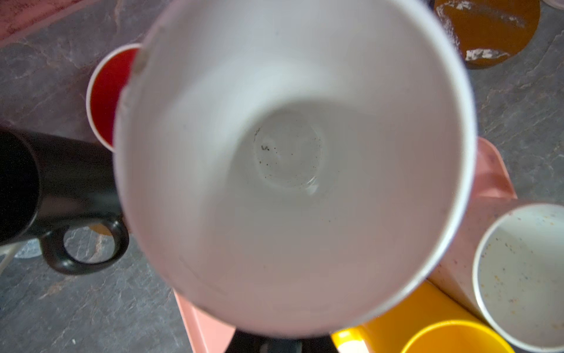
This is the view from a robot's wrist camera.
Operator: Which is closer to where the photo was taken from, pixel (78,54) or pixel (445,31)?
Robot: Pixel (445,31).
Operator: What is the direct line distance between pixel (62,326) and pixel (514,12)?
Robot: 0.625 metres.
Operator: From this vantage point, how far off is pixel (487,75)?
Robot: 0.225 metres.
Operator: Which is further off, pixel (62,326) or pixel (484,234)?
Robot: Pixel (62,326).
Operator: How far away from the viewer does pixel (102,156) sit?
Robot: 0.189 metres.
